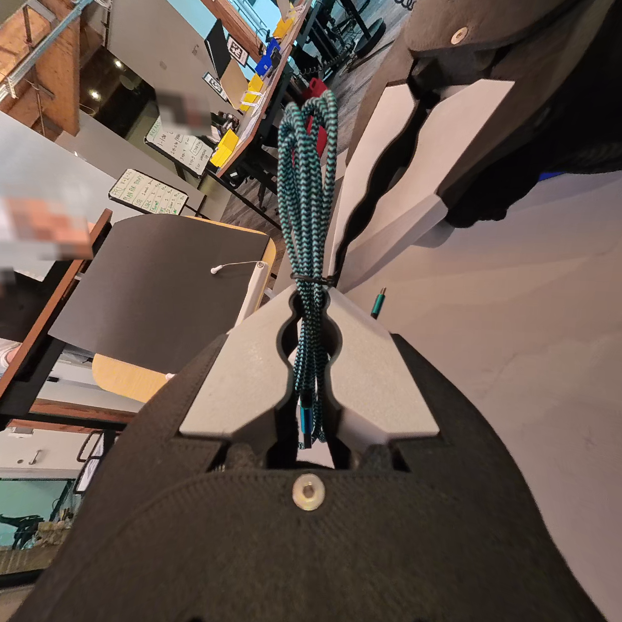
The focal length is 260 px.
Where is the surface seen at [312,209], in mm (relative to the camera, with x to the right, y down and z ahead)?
(0, -43, 110)

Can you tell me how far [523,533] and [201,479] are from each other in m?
0.060

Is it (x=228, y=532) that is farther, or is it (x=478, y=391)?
(x=478, y=391)

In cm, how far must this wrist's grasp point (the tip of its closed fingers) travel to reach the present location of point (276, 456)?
30.8

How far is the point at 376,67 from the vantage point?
2600 millimetres

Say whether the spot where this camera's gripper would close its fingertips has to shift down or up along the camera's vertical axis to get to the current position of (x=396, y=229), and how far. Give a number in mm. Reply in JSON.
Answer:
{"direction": "up", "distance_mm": 20}

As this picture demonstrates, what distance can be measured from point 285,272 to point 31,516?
240.00 inches

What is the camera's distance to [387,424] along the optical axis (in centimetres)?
6.5

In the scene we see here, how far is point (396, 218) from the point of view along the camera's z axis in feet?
0.368

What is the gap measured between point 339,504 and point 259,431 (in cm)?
2.7

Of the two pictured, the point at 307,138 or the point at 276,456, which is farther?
the point at 276,456

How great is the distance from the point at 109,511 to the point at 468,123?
6.04 inches

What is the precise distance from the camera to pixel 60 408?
78.19 inches

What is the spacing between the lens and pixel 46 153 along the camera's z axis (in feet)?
11.446

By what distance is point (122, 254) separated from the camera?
1.732 ft

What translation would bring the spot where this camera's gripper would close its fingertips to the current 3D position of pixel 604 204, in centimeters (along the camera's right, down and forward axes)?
(31.8, -10.0, 13.2)

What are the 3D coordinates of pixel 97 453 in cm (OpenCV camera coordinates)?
(-130.4, 86.8, 159.1)

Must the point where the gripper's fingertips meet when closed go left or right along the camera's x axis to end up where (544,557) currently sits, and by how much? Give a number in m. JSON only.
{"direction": "right", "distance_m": 0.040}

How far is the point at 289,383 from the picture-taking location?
76mm

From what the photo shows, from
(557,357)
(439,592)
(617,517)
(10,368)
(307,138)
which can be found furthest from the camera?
(10,368)

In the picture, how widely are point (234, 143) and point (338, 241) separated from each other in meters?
2.779

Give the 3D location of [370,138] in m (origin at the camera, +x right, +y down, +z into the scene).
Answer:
(0.030, -0.087, 0.131)

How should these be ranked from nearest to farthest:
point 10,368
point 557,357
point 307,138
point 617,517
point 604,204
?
1. point 307,138
2. point 617,517
3. point 557,357
4. point 604,204
5. point 10,368

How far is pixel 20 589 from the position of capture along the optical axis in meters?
2.164

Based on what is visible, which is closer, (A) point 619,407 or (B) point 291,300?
(B) point 291,300

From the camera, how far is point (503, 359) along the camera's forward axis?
29.5cm
